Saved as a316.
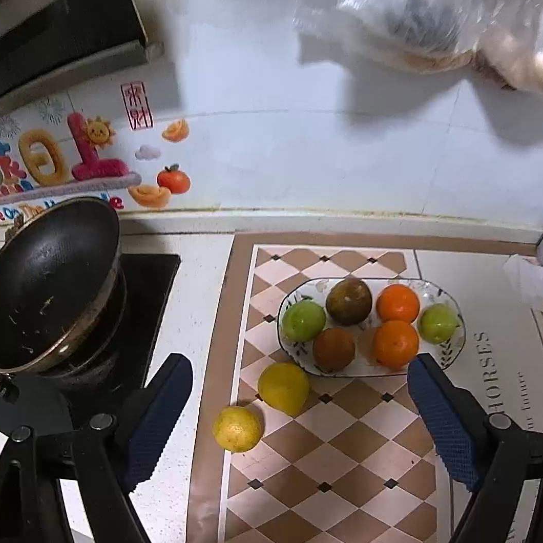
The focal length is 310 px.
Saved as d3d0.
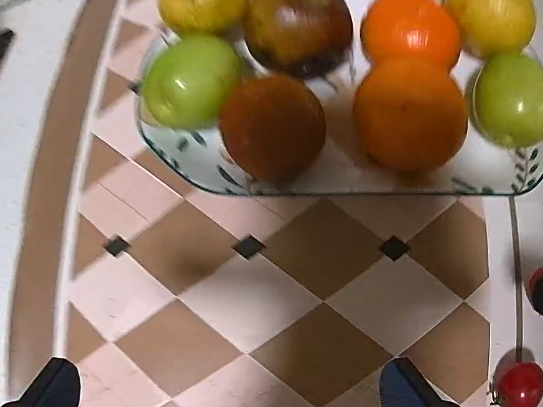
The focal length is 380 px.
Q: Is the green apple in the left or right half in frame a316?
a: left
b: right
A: b: right
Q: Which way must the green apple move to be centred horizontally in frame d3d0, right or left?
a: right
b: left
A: a: right
